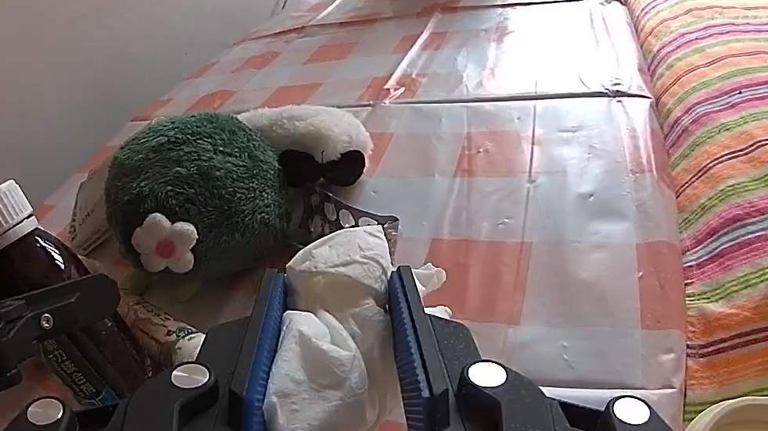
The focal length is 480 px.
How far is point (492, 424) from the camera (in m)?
0.068
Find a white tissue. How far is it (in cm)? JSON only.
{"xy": [333, 390], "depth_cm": 9.3}
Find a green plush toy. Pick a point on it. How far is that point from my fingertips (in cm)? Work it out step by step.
Where the fingertips would meet: at (337, 301), depth ≈ 12.9 cm
Green plush toy: at (195, 186), depth ≈ 23.5 cm
Ahead = object depth − fingertip depth = 23.5 − 12.9 = 10.6 cm
Right of the fingertips ≈ -7.1 cm
Down from the fingertips ≈ -2.8 cm
Straight-line distance = √(ahead² + right² + down²) = √(10.6² + (-7.1)² + (-2.8)²) = 13.1 cm
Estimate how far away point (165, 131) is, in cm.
25.0
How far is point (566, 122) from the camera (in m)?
0.314
